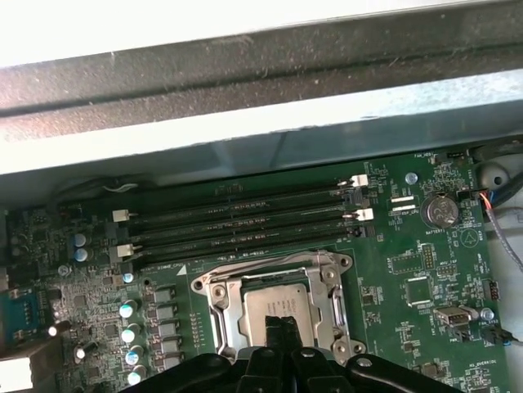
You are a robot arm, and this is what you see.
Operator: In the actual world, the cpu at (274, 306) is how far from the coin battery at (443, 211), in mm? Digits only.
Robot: 123
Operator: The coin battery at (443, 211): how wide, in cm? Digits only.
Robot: 2.3
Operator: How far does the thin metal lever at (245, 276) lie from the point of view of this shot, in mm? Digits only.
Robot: 201
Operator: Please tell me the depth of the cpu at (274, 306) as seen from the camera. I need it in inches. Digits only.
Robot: 7.8
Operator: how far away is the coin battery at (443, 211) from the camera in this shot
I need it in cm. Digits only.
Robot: 20.4
